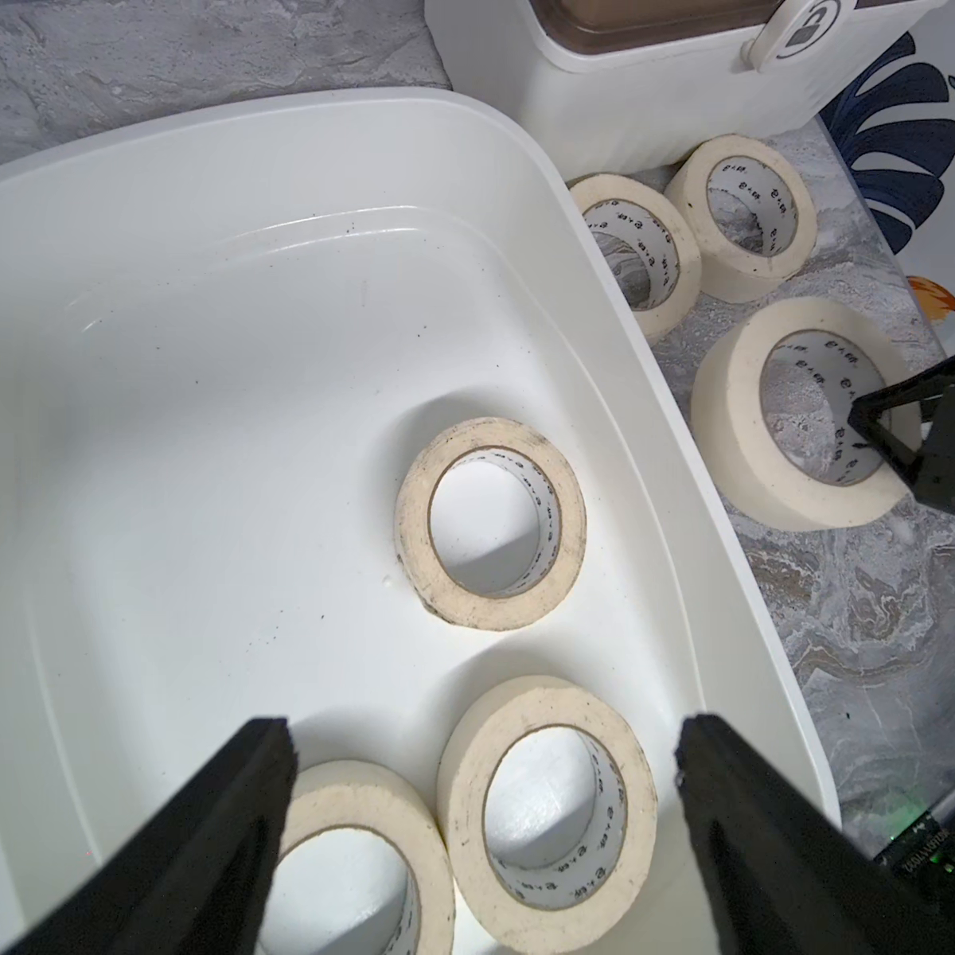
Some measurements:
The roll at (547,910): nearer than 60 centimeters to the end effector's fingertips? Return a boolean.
true
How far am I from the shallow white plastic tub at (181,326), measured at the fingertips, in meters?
0.312 meters
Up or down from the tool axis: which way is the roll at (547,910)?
down
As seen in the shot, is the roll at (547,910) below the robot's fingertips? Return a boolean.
true
